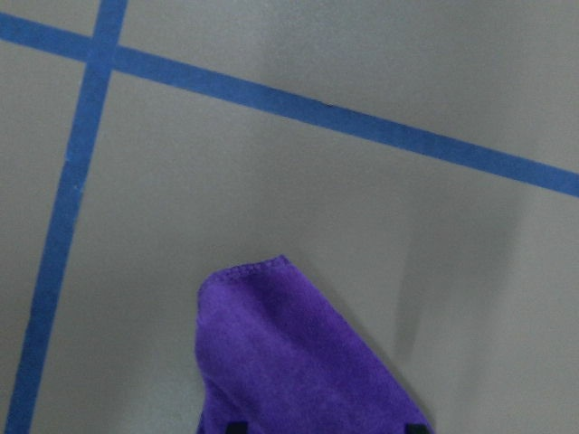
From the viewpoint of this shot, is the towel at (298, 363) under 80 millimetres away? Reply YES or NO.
NO
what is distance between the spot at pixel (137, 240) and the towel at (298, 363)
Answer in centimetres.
Straight line: 8.2 centimetres.
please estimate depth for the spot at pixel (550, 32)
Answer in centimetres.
Depth: 17.8 centimetres.
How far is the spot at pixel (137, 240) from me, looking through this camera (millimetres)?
Close to 170 millimetres.
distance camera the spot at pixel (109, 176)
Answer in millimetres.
The spot at pixel (109, 176) sits about 167 millimetres away.
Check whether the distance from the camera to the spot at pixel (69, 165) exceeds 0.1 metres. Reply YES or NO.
YES
